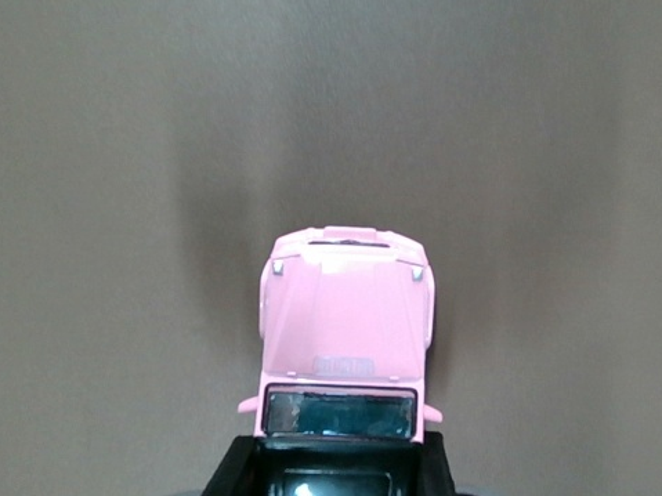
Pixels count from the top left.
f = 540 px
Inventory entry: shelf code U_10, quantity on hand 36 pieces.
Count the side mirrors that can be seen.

Two side mirrors.

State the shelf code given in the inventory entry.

U_10

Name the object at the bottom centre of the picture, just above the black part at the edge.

It is a pink toy jeep.

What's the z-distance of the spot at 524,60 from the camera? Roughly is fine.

0.17 m, roughly.

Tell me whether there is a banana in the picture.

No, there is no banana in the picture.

